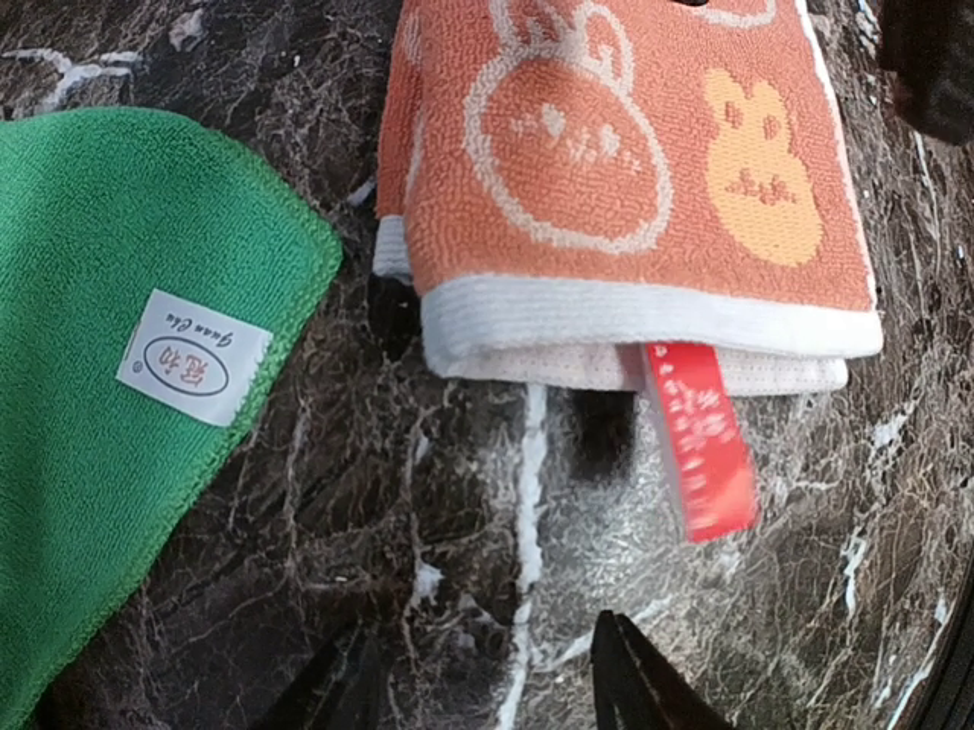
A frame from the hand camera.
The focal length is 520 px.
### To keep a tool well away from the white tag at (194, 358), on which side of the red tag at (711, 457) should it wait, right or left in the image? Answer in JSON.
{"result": "right"}

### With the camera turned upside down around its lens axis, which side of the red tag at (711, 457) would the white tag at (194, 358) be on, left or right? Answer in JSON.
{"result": "right"}

